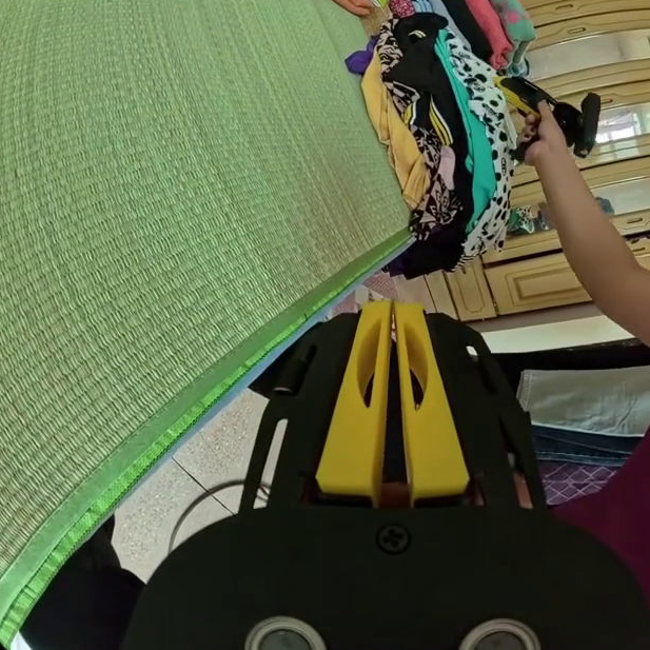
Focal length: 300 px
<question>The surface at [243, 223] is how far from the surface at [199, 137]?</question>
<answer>I get 8.6cm.</answer>
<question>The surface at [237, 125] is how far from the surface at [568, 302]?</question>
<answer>I get 159.8cm.</answer>
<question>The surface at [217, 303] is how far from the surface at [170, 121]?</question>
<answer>I get 15.5cm.</answer>
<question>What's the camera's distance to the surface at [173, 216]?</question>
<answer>It's 19.7cm away.</answer>
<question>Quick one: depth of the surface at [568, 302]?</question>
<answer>Maybe 115.2cm.</answer>
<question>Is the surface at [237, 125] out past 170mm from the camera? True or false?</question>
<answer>true</answer>
